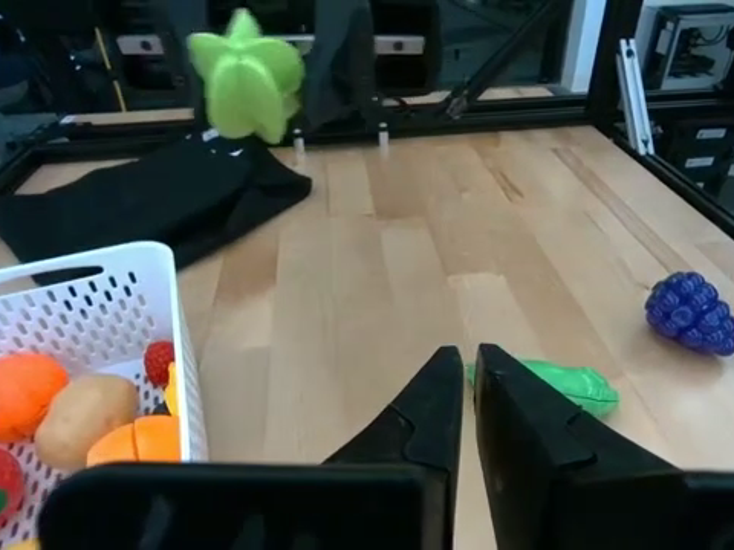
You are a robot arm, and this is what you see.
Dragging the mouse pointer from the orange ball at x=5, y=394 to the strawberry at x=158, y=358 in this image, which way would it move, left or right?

right

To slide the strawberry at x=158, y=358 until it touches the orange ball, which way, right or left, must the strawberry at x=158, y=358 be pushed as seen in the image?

left

